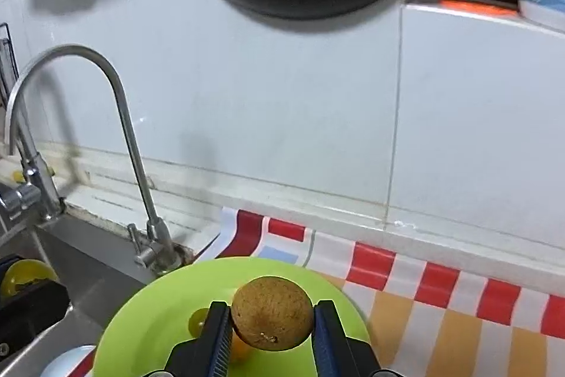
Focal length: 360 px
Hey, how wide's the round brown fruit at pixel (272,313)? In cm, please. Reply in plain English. It measures about 2.6 cm.
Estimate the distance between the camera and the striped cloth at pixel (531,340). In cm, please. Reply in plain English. Looks like 25.1 cm.
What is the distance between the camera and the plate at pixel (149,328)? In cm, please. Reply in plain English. Depth: 29.2 cm.
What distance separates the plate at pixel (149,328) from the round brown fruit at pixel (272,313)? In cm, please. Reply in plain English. ~22.3 cm
